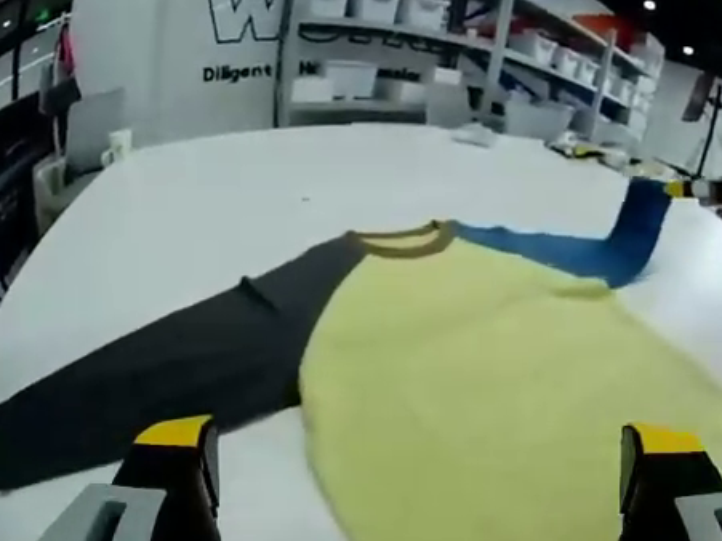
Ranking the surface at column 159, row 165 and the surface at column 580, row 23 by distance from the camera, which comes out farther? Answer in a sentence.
Depth comparison of the surface at column 159, row 165 and the surface at column 580, row 23: the farther is the surface at column 580, row 23.

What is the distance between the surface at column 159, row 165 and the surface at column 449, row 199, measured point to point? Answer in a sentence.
The surface at column 159, row 165 and the surface at column 449, row 199 sit about 64 centimeters from each other.

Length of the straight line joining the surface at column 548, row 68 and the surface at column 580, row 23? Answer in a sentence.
The surface at column 580, row 23 lies at a distance from the surface at column 548, row 68 of about 164 centimeters.

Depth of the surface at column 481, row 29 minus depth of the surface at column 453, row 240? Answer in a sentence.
Behind the surface at column 453, row 240, at a greater camera distance, sits the surface at column 481, row 29, by 201 centimeters.

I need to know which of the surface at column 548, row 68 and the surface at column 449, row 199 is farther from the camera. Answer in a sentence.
When the surface at column 548, row 68 and the surface at column 449, row 199 are compared by camera distance, the farther is the surface at column 548, row 68.

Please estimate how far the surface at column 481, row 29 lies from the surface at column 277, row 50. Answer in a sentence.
The distance from the surface at column 481, row 29 to the surface at column 277, row 50 is 182 centimeters.

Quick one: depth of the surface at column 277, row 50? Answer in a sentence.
In camera coordinates, the surface at column 277, row 50 has a depth of 213 centimeters.

